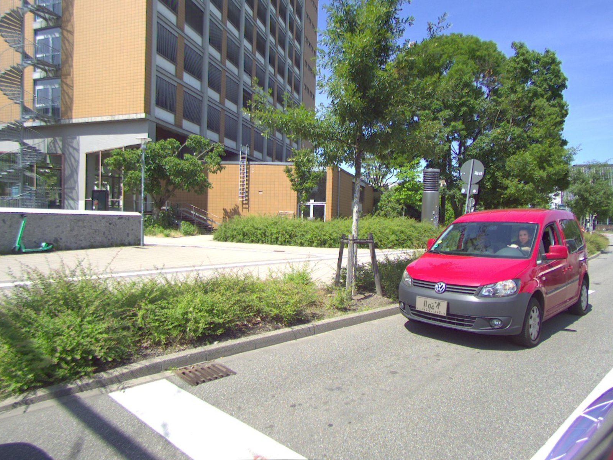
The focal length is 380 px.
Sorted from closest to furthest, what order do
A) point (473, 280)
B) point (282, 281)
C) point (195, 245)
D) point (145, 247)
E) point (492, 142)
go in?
point (473, 280) < point (282, 281) < point (145, 247) < point (195, 245) < point (492, 142)

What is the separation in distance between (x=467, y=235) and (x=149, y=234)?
19218 mm

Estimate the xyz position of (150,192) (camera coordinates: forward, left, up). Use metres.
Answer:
(24.32, 10.22, 2.35)

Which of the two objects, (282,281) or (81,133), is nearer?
(282,281)

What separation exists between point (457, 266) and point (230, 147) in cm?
3369

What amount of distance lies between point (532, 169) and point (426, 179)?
7421mm

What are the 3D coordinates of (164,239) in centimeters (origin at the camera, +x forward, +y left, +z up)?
(1934, 737, -49)

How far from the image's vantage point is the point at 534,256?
17.2 ft

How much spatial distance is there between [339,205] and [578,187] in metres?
14.6

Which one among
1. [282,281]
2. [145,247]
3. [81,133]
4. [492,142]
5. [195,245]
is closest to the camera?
[282,281]

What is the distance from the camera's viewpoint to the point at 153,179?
78.7ft

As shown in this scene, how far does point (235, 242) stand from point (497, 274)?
51.7 feet

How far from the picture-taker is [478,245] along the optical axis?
22.8 ft

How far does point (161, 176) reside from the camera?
78.6ft

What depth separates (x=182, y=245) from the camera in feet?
54.4

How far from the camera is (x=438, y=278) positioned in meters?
5.14

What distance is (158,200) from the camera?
972 inches

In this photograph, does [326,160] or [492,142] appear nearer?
[326,160]

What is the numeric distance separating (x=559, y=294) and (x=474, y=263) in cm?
155

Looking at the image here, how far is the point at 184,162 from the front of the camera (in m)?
23.0

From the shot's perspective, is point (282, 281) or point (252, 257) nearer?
point (282, 281)

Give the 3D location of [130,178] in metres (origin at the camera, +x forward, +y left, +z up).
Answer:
(22.31, 10.59, 2.98)

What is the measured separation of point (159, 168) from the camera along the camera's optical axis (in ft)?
77.8
